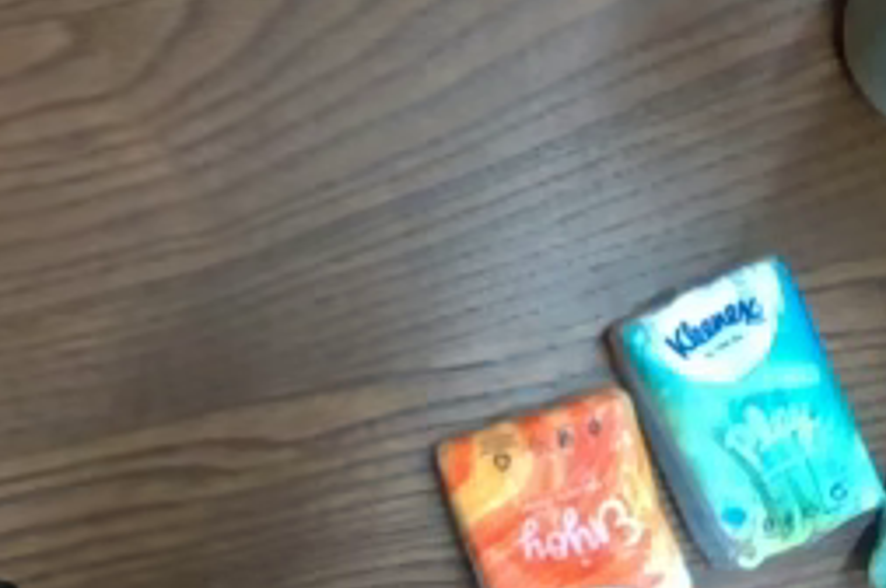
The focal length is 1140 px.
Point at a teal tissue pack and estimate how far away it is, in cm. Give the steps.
Pixel: (723, 358)
Edges: (692, 288), (801, 542)
Apparent span = sqrt((801 - 692)^2 + (542 - 288)^2) = 276 px
Physical span: about 7.3 cm
Depth = focal length * physical span / apparent span = 1140 * 7.3 / 276 = 30.2 cm
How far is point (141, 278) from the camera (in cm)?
32.1
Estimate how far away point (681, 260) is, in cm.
33.6
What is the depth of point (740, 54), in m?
0.35
